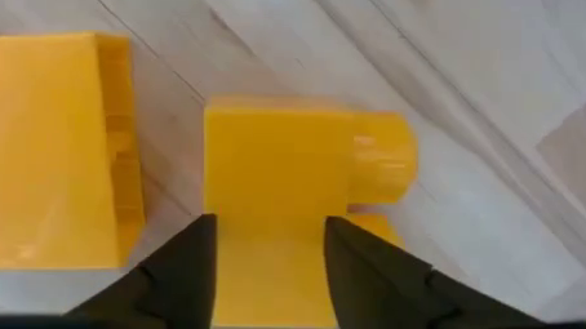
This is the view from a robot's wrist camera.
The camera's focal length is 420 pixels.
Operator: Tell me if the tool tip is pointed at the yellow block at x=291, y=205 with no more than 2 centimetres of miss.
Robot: yes
